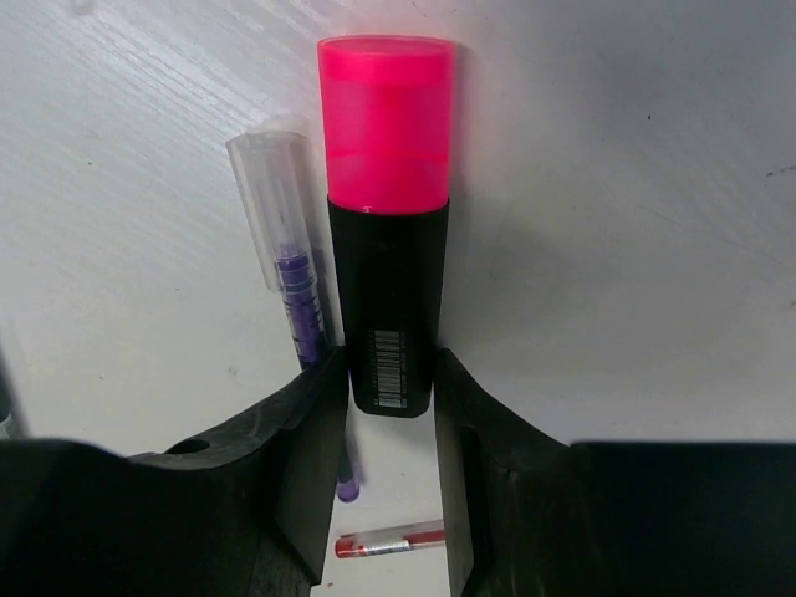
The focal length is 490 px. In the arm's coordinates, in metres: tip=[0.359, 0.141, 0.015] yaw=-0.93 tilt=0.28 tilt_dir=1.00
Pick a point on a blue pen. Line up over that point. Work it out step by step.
Blue pen: at (269, 154)
Spot straight below the gripper: (389, 357)
Offset right in the image ≈ -0.027 m
Offset up in the image ≈ 0.063 m
Image right, in the arm's axes = (cos(yaw), sin(yaw)) = (cos(-0.93), sin(-0.93)) = (0.598, -0.802)
Image up, in the arm's axes = (-sin(yaw), cos(yaw)) = (0.802, 0.598)
Move = offset right * image right + offset up * image up = -0.027 * (0.598, -0.802) + 0.063 * (0.802, 0.598) = (0.034, 0.059) m
Target = tip + move = (0.359, 0.141) + (0.034, 0.059) = (0.393, 0.200) m
Length of the move = sqrt(0.034^2 + 0.059^2) = 0.068 m
Lined up to begin with (within 0.02 m)? 0.068 >= 0.02, so no
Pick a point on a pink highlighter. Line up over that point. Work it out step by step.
Pink highlighter: at (386, 83)
Spot straight below the gripper: (389, 357)
Offset right in the image ≈ 0.003 m
Offset up in the image ≈ 0.081 m
Image right, in the arm's axes = (cos(yaw), sin(yaw)) = (cos(-0.93), sin(-0.93)) = (0.598, -0.802)
Image up, in the arm's axes = (-sin(yaw), cos(yaw)) = (0.802, 0.598)
Move = offset right * image right + offset up * image up = 0.003 * (0.598, -0.802) + 0.081 * (0.802, 0.598) = (0.067, 0.046) m
Target = tip + move = (0.359, 0.141) + (0.067, 0.046) = (0.426, 0.187) m
Length of the move = sqrt(0.067^2 + 0.046^2) = 0.081 m
Lined up to begin with (within 0.02 m)? 0.081 >= 0.02, so no
